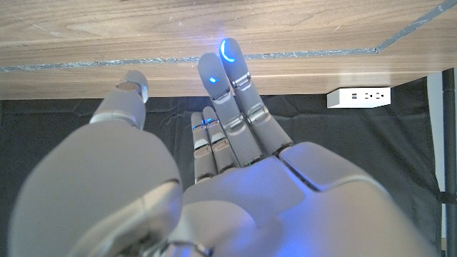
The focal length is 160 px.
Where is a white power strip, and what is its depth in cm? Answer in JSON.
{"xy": [355, 97], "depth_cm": 45.4}
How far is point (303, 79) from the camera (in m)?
0.40
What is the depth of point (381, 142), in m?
0.49
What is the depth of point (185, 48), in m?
0.27
